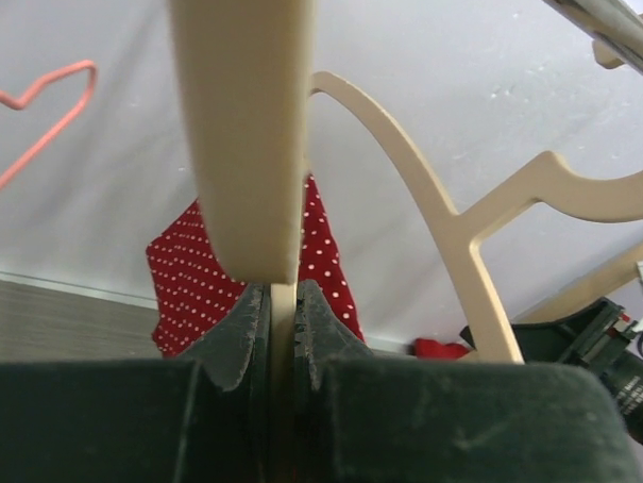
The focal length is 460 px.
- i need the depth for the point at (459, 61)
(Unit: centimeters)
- about 45 centimeters
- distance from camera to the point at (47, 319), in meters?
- about 0.53 meters
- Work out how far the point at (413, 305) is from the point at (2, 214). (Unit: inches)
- about 24 inches
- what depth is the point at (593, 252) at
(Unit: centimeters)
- about 78 centimeters
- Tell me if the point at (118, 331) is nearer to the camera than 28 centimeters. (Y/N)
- N
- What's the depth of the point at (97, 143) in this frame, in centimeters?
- about 43 centimeters
